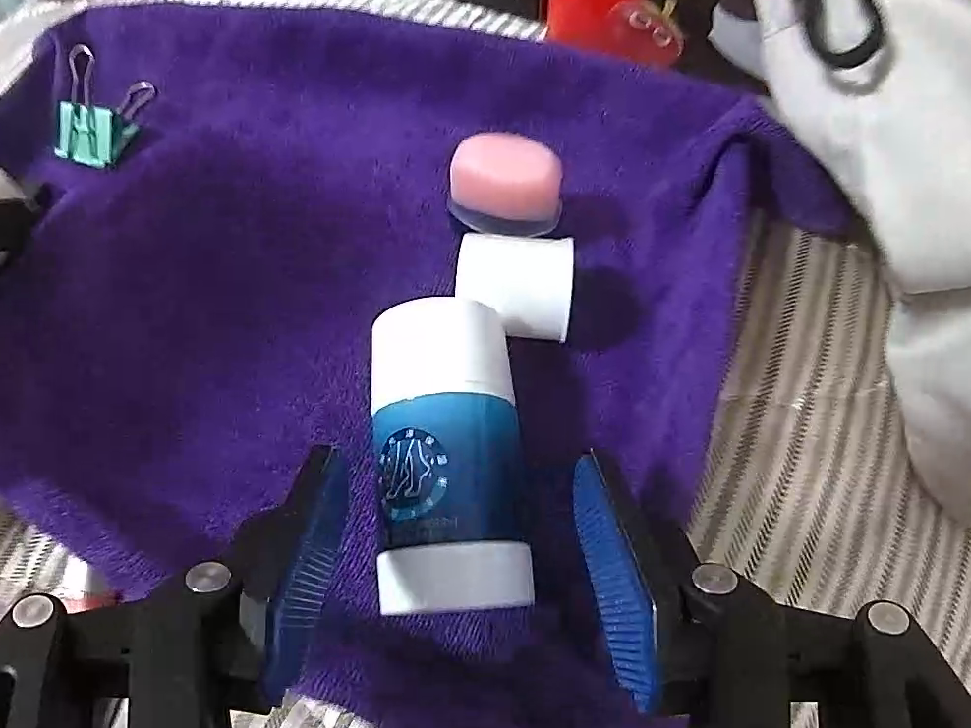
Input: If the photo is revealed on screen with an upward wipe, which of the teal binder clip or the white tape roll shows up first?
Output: the white tape roll
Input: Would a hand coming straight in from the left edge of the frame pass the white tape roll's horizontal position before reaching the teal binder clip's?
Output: no
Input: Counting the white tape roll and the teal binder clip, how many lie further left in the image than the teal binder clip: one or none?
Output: none
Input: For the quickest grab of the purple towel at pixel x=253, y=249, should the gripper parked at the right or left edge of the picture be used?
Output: left
